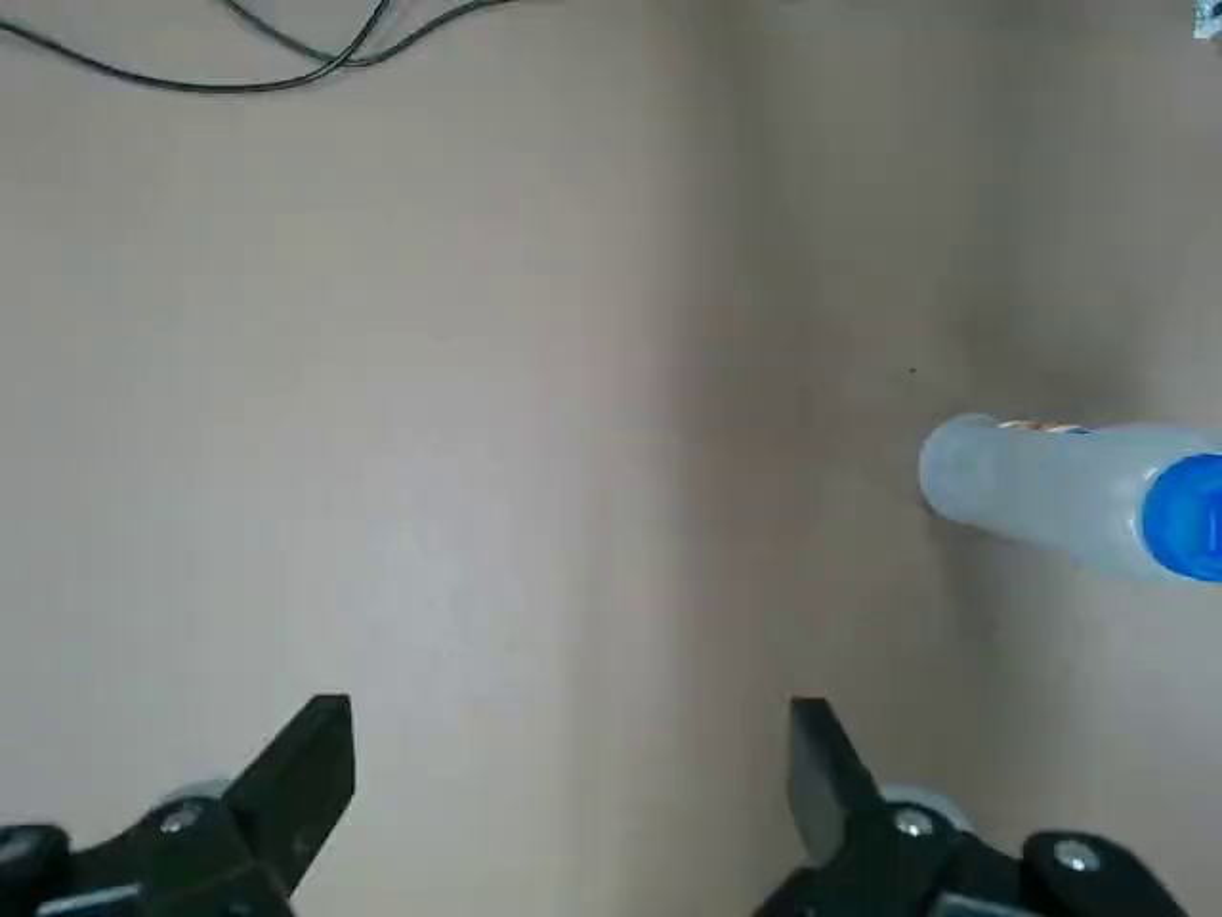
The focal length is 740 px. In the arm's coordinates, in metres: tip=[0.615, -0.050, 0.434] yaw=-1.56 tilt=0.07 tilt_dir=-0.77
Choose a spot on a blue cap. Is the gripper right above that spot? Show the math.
Blue cap: pixel (1180, 514)
Where the gripper would land: (585, 491)
Gap right in the image ≈ 0.285 m
Gap up in the image ≈ 0.014 m, ignoring height (the point only appears below the landing spot because of the viewpoint)
Image right, in the arm's axes = (cos(yaw), sin(yaw)) = (cos(-1.56), sin(-1.56)) = (0.011, -1.000)
Image up, in the arm's axes = (-sin(yaw), cos(yaw)) = (1.000, 0.011)
Move = gap right * image right + gap up * image up = 0.285 * (0.011, -1.000) + 0.014 * (1.000, 0.011) = (0.017, -0.285) m
Goal = tip + move = (0.615, -0.050) + (0.017, -0.285) = (0.632, -0.335) m
Distance to move = sqrt(0.017^2 + (-0.285)^2) = 0.286 m
Lined up (within 0.02 m)? 0.286 >= 0.02, so no
